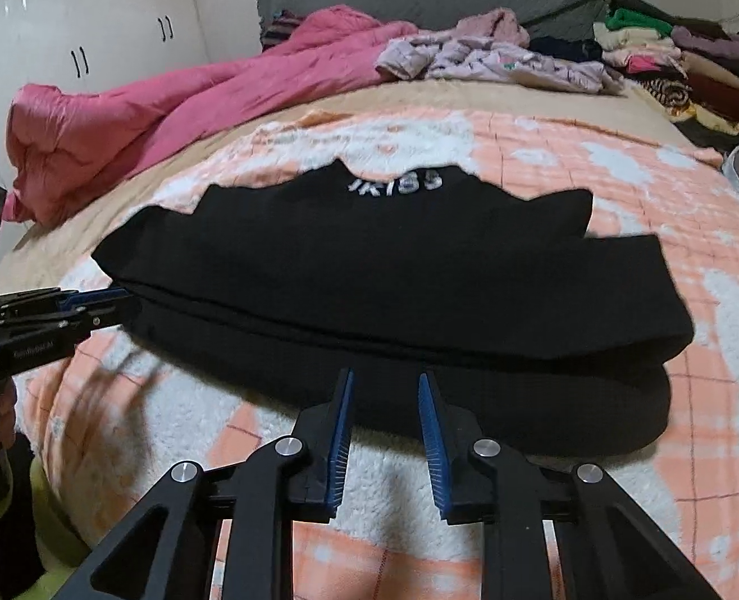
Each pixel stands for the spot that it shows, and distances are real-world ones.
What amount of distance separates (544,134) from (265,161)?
0.432 meters

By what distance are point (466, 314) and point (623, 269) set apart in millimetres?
85

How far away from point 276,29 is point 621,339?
2.306 meters

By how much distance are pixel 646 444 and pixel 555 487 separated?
10.2 centimetres

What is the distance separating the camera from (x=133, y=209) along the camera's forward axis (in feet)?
1.463

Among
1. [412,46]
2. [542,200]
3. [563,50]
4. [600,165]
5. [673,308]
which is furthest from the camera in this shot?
[563,50]

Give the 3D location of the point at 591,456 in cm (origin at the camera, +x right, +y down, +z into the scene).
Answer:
(10.0, 7.2, 12.1)

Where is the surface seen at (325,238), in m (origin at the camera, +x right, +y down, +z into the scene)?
(-0.030, -0.043, 0.237)

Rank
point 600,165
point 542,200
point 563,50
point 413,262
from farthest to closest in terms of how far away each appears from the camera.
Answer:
point 563,50 > point 600,165 > point 542,200 > point 413,262

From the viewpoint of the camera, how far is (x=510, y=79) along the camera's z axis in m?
0.704

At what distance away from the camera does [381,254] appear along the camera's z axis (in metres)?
0.210

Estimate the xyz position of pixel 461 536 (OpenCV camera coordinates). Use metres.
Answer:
(0.040, 0.106, 0.123)

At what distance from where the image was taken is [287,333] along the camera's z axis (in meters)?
0.196

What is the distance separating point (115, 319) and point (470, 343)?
221 mm

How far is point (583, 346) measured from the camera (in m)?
0.127

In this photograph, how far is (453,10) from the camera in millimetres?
1333

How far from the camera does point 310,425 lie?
89 millimetres

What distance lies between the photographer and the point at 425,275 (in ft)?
0.629

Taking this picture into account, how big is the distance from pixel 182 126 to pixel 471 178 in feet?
2.804

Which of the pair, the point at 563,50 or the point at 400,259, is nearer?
the point at 400,259

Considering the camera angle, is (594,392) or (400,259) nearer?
(594,392)

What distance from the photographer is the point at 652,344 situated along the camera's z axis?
0.352 feet
